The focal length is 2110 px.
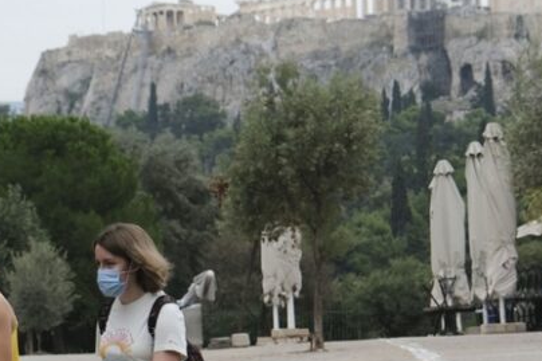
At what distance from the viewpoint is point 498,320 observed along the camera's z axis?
42387 millimetres

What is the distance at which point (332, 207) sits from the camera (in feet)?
114

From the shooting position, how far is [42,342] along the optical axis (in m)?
69.3

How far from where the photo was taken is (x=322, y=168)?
34.0 m

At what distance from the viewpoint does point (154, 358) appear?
7.52m

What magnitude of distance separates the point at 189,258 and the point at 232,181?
44703 mm

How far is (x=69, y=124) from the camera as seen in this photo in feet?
253

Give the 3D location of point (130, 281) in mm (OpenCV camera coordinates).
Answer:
(-508, 365, 7641)

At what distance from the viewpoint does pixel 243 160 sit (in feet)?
114

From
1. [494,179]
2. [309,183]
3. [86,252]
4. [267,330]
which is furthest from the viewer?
[86,252]

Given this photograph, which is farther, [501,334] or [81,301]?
[81,301]

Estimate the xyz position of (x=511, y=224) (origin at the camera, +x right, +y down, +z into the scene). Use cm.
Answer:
(458, 84, 4017)

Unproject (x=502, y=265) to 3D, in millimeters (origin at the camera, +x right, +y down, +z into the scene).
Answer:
(4375, 1598, 39905)

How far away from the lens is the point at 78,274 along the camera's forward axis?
69.4 meters

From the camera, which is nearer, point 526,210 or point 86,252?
point 526,210

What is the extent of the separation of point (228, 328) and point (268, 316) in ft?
8.49

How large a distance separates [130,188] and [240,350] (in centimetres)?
3736

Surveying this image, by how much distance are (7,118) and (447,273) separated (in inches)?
1530

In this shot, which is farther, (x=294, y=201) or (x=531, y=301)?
(x=531, y=301)

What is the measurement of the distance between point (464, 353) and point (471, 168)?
13.5 meters

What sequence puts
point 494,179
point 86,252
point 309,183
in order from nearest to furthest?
point 309,183, point 494,179, point 86,252

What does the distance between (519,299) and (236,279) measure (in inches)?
1337

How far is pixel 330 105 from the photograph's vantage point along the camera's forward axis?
34.0 meters
